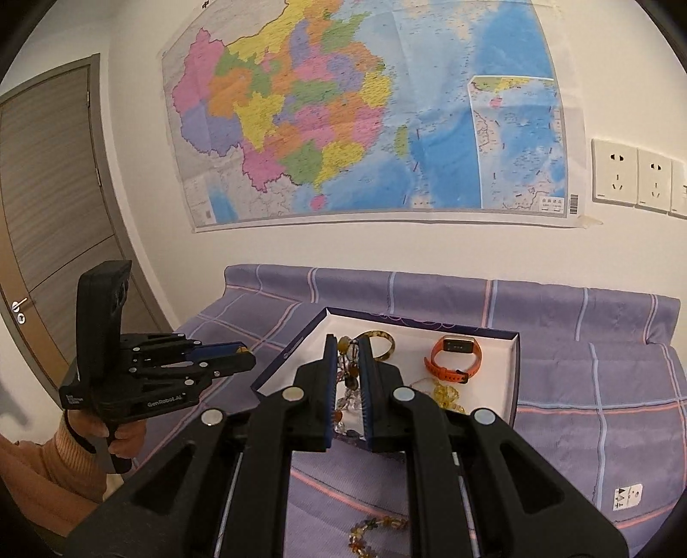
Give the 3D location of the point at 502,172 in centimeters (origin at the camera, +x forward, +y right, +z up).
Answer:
(29.3, 21.2, 14.1)

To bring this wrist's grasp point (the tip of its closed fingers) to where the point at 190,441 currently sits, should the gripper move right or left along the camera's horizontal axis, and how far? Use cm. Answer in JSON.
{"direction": "left", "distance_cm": 4.4}

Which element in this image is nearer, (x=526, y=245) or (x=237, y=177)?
(x=526, y=245)

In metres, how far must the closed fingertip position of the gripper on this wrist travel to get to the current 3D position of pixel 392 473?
0.175

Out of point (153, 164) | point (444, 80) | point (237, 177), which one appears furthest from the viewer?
point (153, 164)

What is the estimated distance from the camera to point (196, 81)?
0.447 m

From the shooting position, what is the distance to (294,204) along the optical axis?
1.629 ft

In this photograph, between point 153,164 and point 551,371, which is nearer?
point 551,371

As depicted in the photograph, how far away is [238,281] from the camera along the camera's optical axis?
0.671m

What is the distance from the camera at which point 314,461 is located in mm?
227

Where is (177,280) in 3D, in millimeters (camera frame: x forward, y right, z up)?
(1044, -779, -16)

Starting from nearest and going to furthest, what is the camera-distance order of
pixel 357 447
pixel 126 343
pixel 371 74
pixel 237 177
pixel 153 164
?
pixel 126 343 < pixel 357 447 < pixel 371 74 < pixel 237 177 < pixel 153 164

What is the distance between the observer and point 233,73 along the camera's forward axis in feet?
1.301

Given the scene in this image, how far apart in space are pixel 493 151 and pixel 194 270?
993 mm

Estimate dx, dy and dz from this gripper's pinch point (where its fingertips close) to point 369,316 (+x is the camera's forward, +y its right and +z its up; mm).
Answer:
(265, 34, -24)

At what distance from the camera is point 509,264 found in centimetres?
35.0

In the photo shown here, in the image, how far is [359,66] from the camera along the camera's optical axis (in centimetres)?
30.3

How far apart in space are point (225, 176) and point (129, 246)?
1.055 meters

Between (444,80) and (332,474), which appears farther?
(444,80)

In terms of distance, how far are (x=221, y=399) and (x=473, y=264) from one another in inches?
17.08

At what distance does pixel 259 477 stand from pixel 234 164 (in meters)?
0.610

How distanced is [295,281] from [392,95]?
1.341 ft

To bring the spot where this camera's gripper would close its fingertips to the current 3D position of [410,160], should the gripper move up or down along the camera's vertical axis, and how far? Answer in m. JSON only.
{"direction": "up", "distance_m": 0.205}

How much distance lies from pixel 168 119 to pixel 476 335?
0.938m

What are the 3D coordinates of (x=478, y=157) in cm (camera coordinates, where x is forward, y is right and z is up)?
(30.0, 18.1, 16.2)

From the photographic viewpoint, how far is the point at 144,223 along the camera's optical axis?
3.290 ft

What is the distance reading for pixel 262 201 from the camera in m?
0.538
